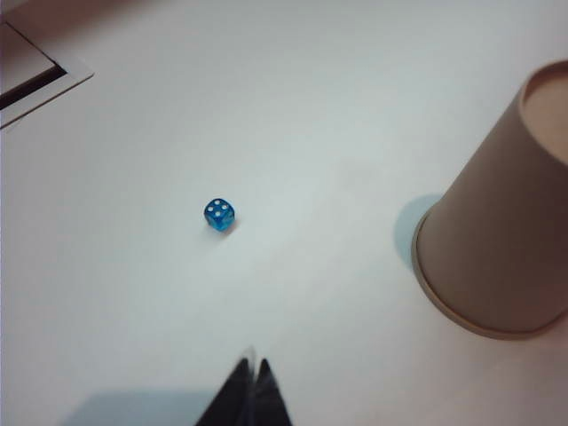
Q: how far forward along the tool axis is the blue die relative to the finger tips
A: 11.0cm.
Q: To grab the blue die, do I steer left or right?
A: Left.
